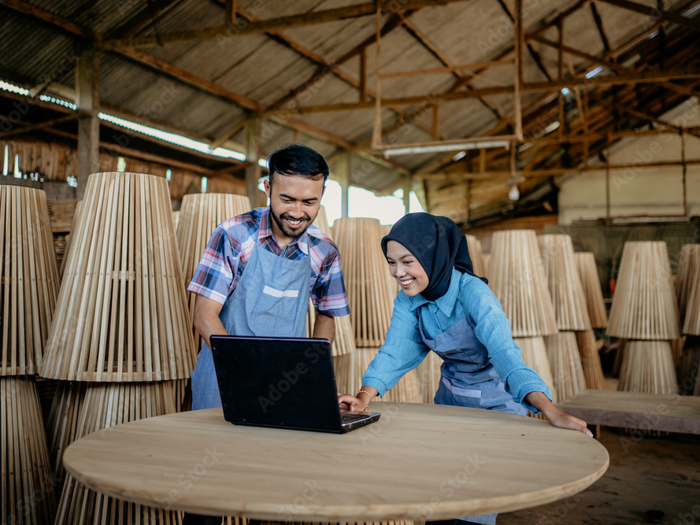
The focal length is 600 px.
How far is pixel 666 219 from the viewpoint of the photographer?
15.2 meters

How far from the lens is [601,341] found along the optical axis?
9681 millimetres

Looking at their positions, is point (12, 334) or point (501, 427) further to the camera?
point (12, 334)

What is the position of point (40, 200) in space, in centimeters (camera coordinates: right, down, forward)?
(-138, -28, 267)

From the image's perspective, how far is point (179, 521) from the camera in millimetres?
2247

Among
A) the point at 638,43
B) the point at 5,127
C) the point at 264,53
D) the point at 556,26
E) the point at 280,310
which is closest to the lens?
the point at 280,310

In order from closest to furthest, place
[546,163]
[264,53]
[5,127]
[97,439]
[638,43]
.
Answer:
[97,439], [5,127], [264,53], [638,43], [546,163]

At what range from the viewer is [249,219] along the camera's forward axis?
2288 mm

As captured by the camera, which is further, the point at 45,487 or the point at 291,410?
the point at 45,487

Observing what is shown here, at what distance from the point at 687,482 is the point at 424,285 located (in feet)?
11.6

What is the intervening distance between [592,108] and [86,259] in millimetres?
14711

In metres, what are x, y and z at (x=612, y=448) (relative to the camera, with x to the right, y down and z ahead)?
(2.32, 1.64, 5.35)

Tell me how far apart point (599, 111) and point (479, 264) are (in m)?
11.9

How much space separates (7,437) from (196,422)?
114cm

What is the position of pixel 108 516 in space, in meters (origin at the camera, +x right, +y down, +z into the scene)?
(-0.83, 0.87, 2.06)

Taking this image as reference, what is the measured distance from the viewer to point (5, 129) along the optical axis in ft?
23.2

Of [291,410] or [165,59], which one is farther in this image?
[165,59]

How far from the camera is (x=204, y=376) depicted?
229 cm

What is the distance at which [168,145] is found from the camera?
913cm

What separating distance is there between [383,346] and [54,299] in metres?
1.50

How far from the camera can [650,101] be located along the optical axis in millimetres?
15443

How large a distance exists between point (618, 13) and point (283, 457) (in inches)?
472

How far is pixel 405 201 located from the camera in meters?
15.2
